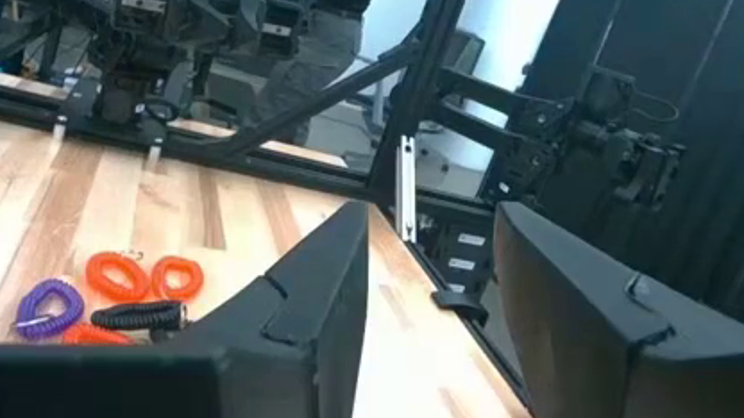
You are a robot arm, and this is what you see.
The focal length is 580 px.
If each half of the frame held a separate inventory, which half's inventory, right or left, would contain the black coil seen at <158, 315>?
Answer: Left.
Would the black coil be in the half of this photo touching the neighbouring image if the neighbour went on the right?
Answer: No.
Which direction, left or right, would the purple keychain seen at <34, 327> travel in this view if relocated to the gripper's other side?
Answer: Right.
